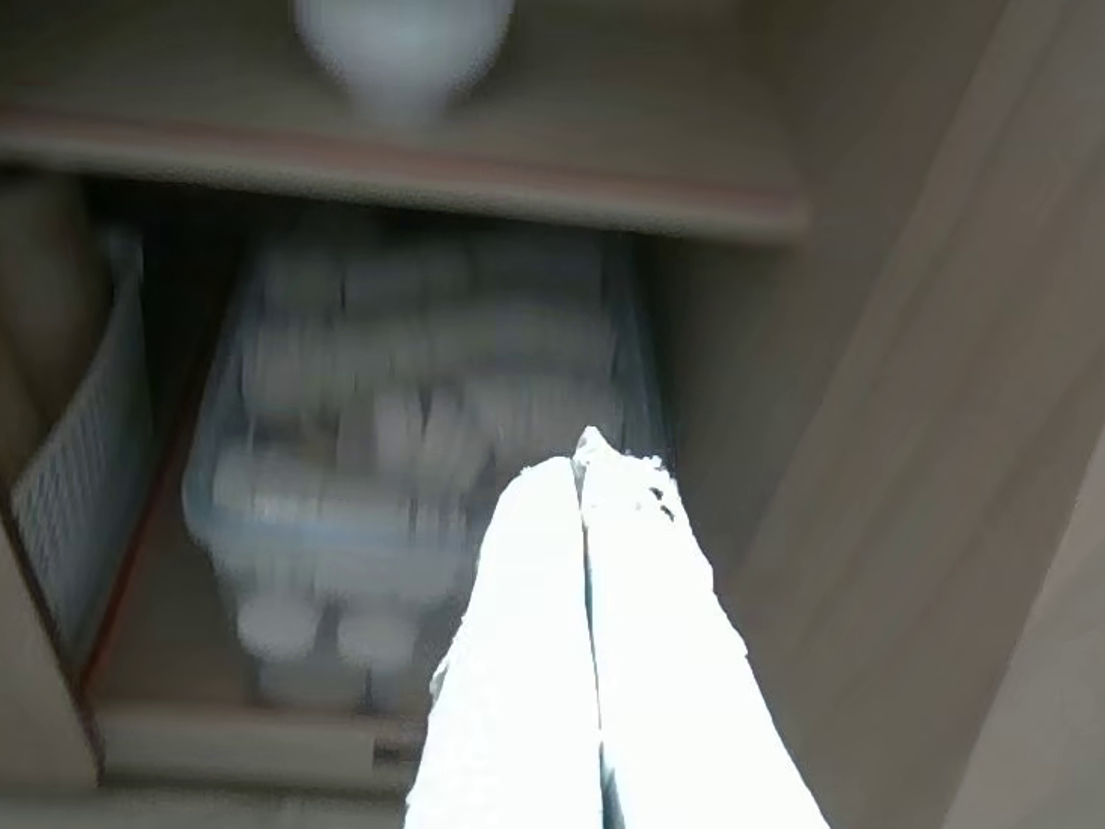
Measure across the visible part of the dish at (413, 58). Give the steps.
Actual size ≈ 8.9 cm
Edges: (314, 58), (495, 58)
Apparent size = 495 − 314 = 181 px
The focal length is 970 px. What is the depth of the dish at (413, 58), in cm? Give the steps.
Distance = focal length × actual size ÷ apparent size = 970 × 8.9 ÷ 181 = 47.7 cm
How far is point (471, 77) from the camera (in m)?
0.490
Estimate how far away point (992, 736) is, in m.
0.330
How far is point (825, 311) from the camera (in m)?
0.459
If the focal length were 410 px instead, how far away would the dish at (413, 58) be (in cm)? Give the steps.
Distance = focal length × actual size ÷ apparent size = 410 × 8.9 ÷ 181 = 20.2 cm
